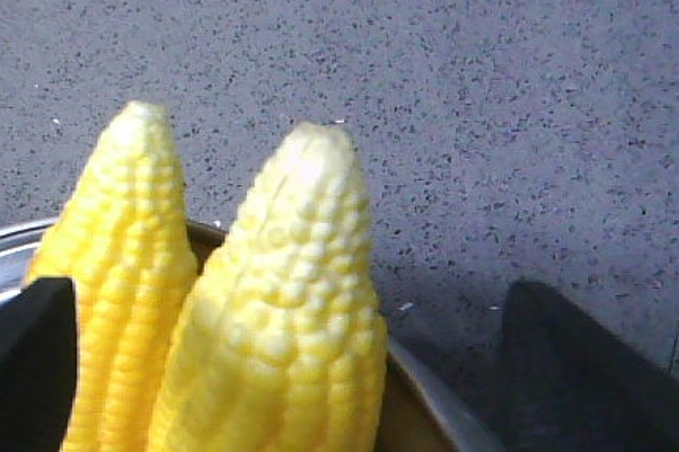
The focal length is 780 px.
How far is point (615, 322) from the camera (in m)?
0.29
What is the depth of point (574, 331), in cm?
9.9
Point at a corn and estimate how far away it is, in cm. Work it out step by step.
Location: (264, 424)
Opposite edges: (177, 325), (384, 363)
Size in pixels = sqrt((384 - 177)**2 + (363 - 325)**2) = 210 px
True size ~ 4.1 cm
Distance from the camera = focal length * true size / size in pixels = 780 * 4.1 / 210 = 15.2 cm
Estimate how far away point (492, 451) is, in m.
0.16
